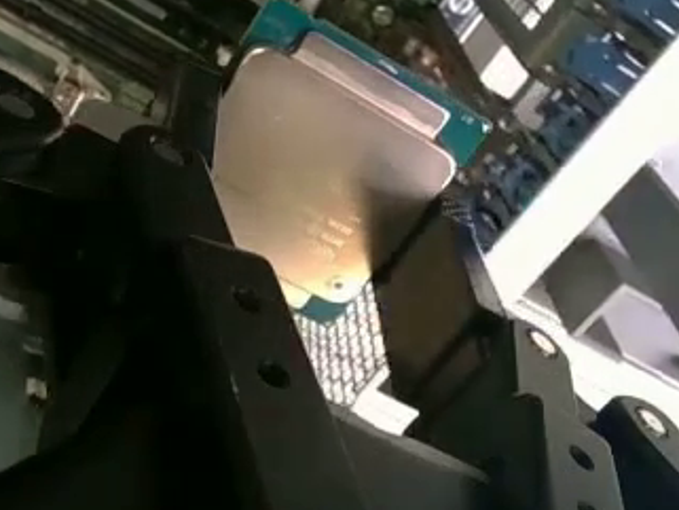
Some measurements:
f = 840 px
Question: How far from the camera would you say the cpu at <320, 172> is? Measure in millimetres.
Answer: 143

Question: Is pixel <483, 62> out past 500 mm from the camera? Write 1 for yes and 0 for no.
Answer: 0

